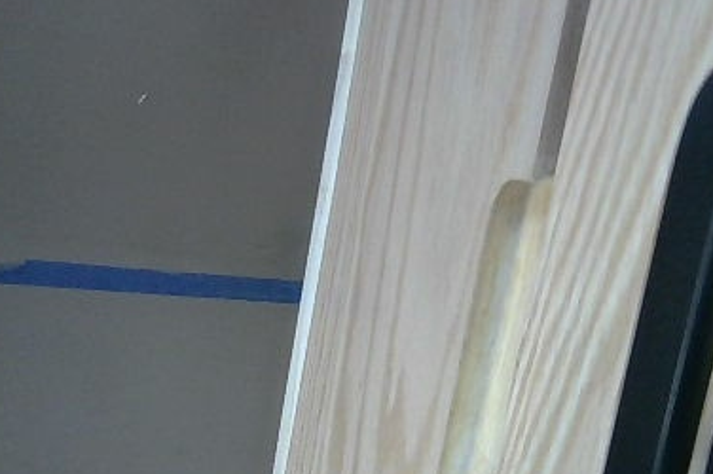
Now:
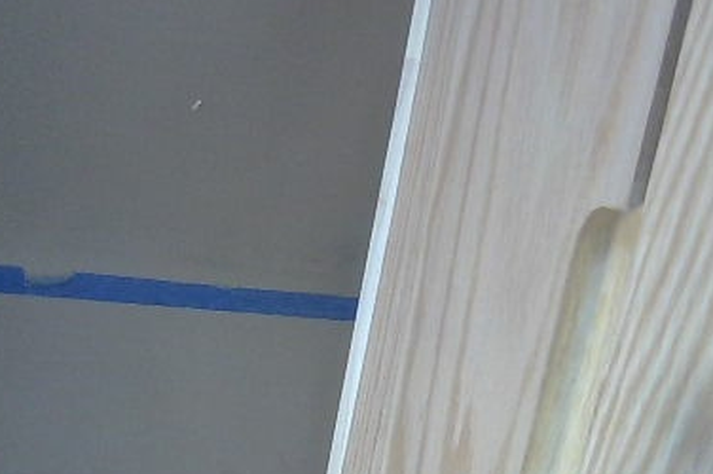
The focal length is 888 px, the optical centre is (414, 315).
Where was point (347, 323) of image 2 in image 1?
[289, 305]
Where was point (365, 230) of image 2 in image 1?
[306, 216]
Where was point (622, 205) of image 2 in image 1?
[529, 177]
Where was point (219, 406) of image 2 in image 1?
[169, 387]
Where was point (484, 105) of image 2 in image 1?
[411, 93]
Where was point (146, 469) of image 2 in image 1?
[101, 448]
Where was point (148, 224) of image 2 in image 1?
[97, 213]
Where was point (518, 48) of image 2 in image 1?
[439, 39]
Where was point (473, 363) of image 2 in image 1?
[404, 331]
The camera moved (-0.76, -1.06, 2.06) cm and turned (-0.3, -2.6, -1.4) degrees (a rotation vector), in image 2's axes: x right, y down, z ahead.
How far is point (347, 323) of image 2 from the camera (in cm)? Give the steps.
In image 1: (289, 305)
Lens distortion: small
With the camera's turn undone = (289, 305) rotated by (0.3, 2.6, 1.4) degrees = (330, 298)
Shift in y = 298 - 323 = -25 px
Pixels from centre = 298 - 315 = -17 px
Depth = (focal length * move down - pixels from centre * move ahead) / shift = (888 * (-1.06) - (-17) * 2.06) / (-25) = (-941.28 - (-35.02)) / (-25) = -906.26 / (-25) = 36.3 cm
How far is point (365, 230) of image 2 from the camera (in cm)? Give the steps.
In image 1: (306, 216)
Lens distortion: small
With the camera's turn undone = (306, 216) rotated by (0.3, 2.6, 1.4) degrees = (349, 210)
Shift in y = 210 - 230 = -20 px
Pixels from centre = 210 - 315 = -105 px
Depth = (focal length * move down - pixels from centre * move ahead) / shift = (888 * (-1.06) - (-105) * 2.06) / (-20) = (-941.28 - (-216.3)) / (-20) = -724.98 / (-20) = 36.2 cm
